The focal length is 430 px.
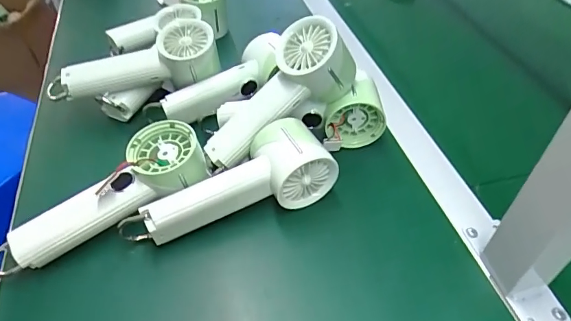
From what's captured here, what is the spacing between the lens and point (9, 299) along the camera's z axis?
350 mm

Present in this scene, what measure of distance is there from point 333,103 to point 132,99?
0.23 metres

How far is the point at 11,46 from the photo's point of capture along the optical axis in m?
1.22

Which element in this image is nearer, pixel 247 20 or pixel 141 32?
pixel 141 32

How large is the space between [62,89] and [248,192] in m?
0.26

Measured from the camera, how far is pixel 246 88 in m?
0.49

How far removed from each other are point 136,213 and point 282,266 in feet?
0.49

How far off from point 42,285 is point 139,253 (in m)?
0.08

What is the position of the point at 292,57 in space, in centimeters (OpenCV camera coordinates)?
(0.7, -9.9, 40.8)

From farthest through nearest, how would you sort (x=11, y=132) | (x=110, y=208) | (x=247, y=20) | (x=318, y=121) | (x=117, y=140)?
(x=247, y=20), (x=11, y=132), (x=117, y=140), (x=318, y=121), (x=110, y=208)

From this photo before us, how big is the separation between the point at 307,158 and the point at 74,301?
0.780 ft

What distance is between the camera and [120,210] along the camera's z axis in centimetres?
36.6

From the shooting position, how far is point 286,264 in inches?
16.53

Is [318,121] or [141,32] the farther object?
[141,32]

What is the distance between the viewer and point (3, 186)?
77.2 centimetres

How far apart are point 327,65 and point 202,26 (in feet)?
0.57

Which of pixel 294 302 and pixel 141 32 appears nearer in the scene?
pixel 294 302

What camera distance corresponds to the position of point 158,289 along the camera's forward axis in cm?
38.6

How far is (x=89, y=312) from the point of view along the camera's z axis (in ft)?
1.23

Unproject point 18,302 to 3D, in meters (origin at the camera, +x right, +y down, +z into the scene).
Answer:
(-0.222, 0.118, 0.352)

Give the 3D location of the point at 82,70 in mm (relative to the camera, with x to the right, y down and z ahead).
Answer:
(-226, -100, 469)

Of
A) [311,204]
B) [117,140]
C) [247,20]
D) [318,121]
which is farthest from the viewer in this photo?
[247,20]

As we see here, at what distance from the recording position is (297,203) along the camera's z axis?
0.40 m
